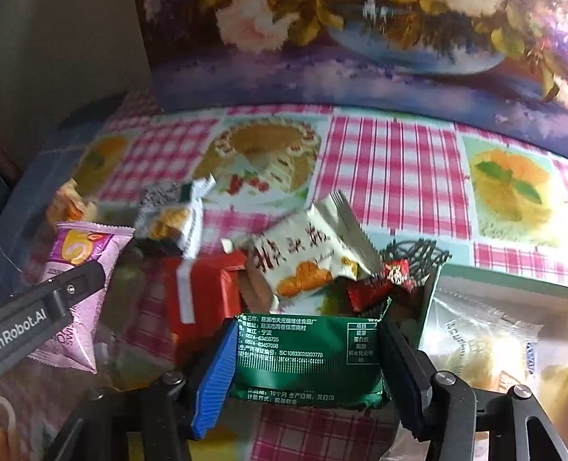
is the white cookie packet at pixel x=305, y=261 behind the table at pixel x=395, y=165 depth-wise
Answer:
no
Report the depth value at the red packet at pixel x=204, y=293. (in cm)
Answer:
15.0
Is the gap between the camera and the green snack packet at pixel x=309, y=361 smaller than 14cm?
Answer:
yes
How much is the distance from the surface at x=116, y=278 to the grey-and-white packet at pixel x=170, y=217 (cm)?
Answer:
8.5
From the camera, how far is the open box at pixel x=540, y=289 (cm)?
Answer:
11.5
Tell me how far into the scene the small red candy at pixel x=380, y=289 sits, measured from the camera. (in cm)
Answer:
15.2
